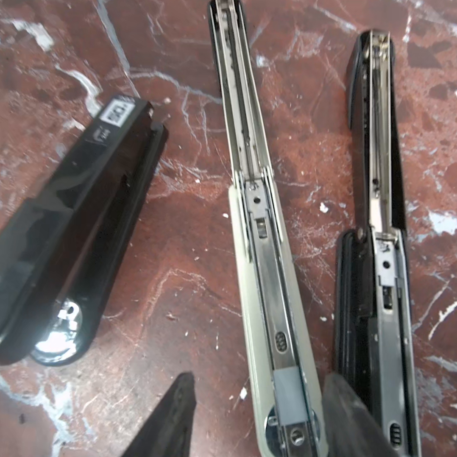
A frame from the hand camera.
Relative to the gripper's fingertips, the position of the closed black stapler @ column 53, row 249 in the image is higher.
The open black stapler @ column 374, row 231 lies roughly 0.100 m from the fingertips.
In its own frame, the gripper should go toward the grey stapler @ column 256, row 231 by 0.002 m to the right and 0.012 m up.
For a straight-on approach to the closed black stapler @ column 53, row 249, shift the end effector 0.087 m to the left and 0.021 m up.
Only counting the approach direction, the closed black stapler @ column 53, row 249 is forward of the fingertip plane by 0.047 m.
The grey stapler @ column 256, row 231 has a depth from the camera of 0.159 m.
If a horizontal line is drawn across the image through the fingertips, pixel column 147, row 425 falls below it.
